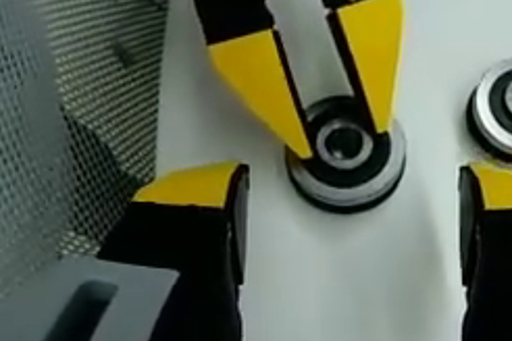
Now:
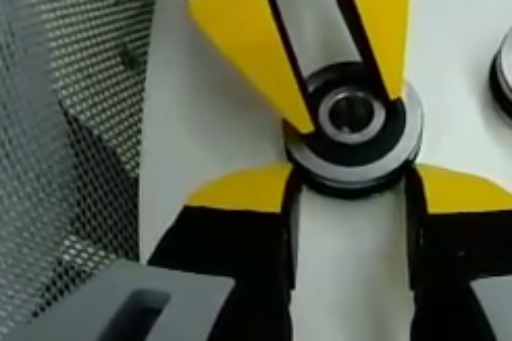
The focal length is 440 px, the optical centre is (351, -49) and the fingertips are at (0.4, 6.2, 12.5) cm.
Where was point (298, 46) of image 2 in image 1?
[300, 81]
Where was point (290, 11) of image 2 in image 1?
[294, 49]
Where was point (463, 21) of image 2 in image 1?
[446, 58]
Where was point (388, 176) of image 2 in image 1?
[373, 196]
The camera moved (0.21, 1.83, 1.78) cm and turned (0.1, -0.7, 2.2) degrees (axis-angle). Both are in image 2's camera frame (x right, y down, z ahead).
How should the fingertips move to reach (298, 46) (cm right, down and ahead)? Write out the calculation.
Same point in image 1: (300, 81)
Lens distortion: too large to triangulate
Estimated depth ≈ 16.4 cm
Right of the camera = (x − centre x) × depth ÷ focal length = (298 − 351) × 16.4 ÷ 440 = -2.0 cm
Down from the camera = (y − centre y) × depth ÷ focal length = (46 − (-49)) × 16.4 ÷ 440 = 3.5 cm
Offset = (right, down, depth) − fingertips = (-2.0, 3.5, 16.4) − (0.4, 6.2, 12.5) = (-2.4, -2.7, 3.9) cm
Would the fingertips close on that exact spot? no
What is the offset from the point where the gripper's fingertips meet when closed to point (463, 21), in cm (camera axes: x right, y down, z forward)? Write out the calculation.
Same point in image 1: (446, 58)
Lens distortion: too large to triangulate
Estimated depth ≈ 16.8 cm
Right of the camera ≈ 4.4 cm
Down from the camera ≈ 2.8 cm
Offset = (right, down, depth) − fingertips = (4.4, 2.8, 16.8) − (0.4, 6.2, 12.5) = (4.0, -3.4, 4.3) cm
Would the fingertips close on that exact spot? no
